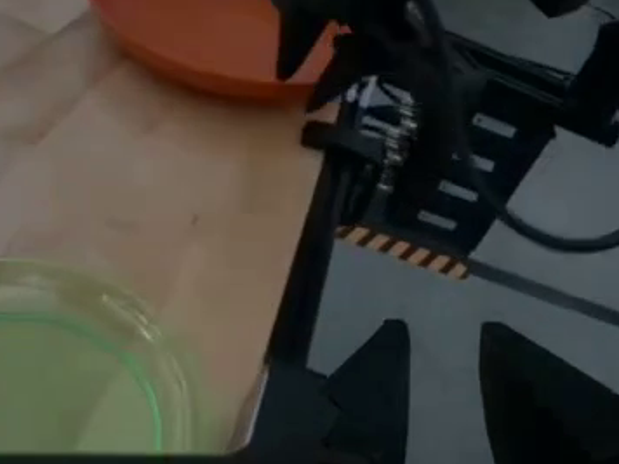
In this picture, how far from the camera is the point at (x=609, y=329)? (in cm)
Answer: about 162.4 cm
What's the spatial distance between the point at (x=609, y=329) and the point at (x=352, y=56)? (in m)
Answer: about 1.622 m
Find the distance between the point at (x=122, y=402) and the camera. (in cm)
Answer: about 24.3 cm
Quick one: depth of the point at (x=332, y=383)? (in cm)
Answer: about 7.6 cm
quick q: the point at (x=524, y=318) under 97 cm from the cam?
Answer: no
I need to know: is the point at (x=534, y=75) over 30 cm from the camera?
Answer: yes
